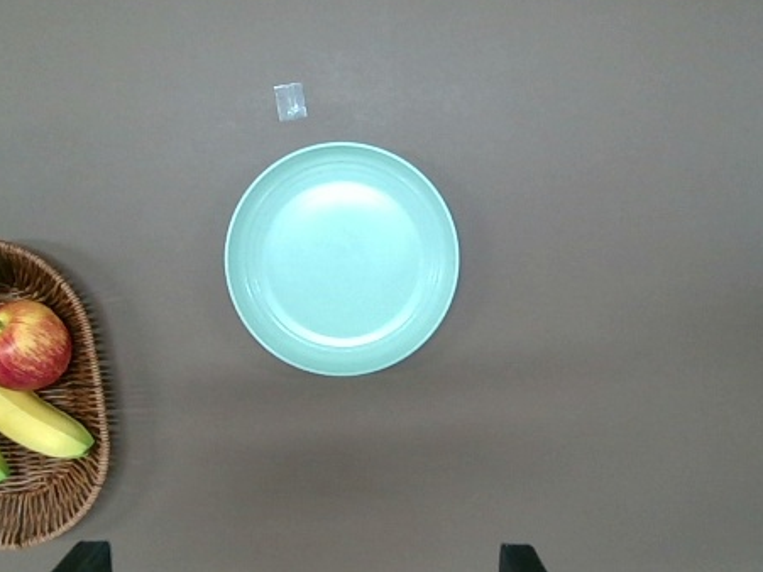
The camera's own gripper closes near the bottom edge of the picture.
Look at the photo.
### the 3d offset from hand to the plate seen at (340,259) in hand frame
0.3 cm right, 7.0 cm up, 41.6 cm forward

